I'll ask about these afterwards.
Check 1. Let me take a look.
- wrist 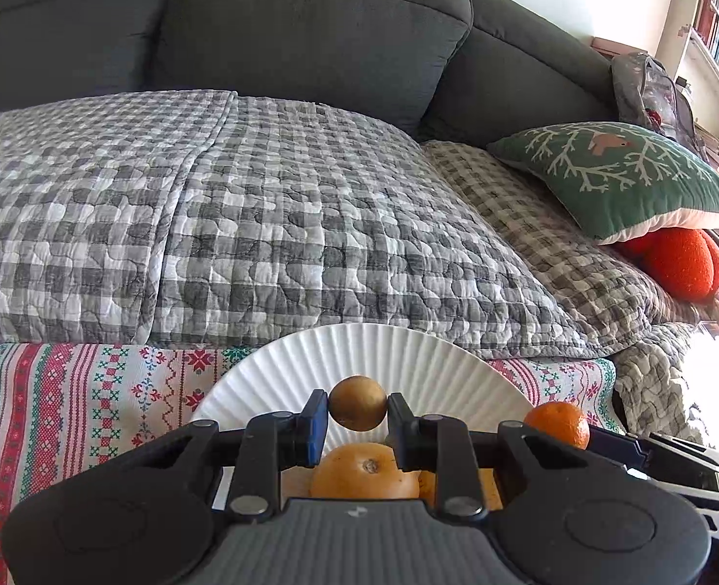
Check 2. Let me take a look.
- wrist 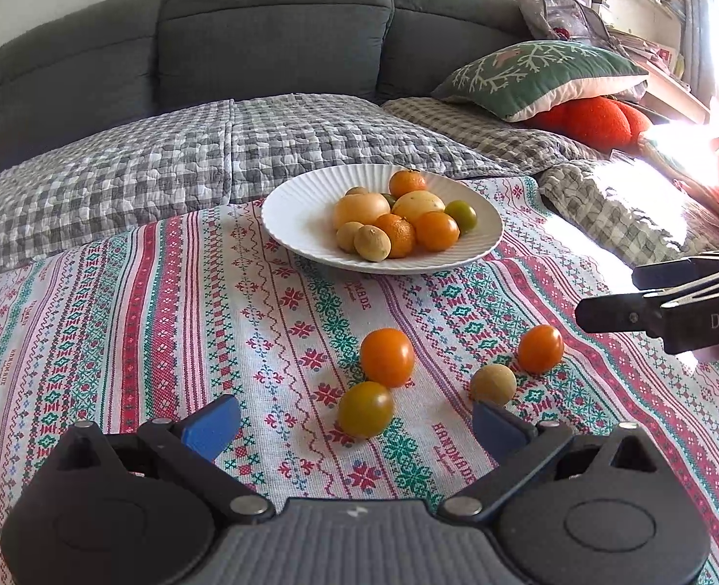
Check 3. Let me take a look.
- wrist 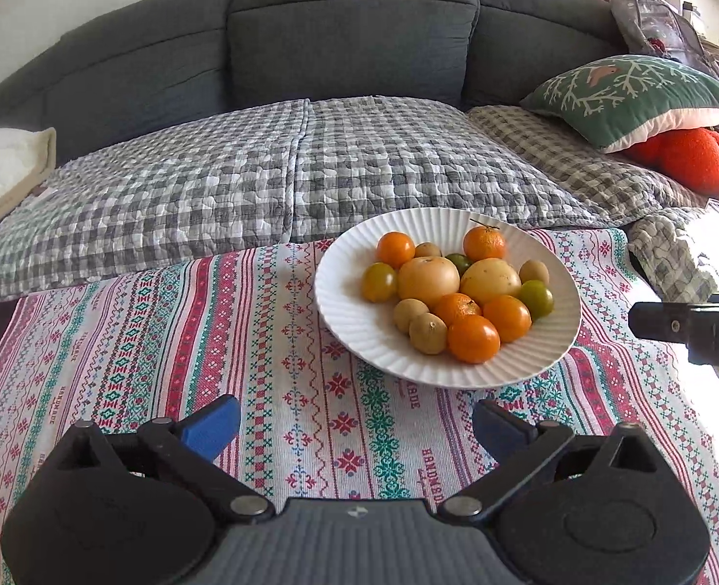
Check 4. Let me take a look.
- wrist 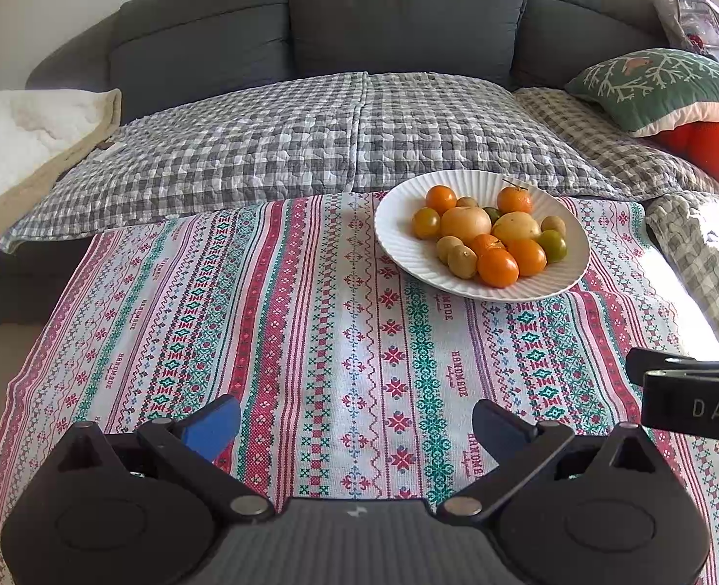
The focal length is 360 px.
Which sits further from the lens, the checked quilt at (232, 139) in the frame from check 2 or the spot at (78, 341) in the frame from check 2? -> checked quilt at (232, 139) in the frame from check 2
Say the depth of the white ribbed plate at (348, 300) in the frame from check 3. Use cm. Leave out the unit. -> 27.6
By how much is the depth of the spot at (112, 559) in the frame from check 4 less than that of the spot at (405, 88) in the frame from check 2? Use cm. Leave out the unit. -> 80.0
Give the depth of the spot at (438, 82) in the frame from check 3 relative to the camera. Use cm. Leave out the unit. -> 72.5
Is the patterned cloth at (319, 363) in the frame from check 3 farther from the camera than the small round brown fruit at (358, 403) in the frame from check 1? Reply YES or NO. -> YES.
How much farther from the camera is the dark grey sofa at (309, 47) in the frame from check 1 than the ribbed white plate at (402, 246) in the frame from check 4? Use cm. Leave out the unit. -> 21.4
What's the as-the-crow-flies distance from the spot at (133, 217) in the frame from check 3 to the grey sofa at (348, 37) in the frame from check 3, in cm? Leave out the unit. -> 61.9
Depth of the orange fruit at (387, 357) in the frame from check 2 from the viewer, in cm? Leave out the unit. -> 20.2
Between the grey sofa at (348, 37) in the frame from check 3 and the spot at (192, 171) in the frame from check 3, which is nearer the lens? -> spot at (192, 171) in the frame from check 3
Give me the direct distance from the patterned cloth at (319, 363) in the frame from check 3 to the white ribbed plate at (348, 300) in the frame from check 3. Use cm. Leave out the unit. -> 5.3
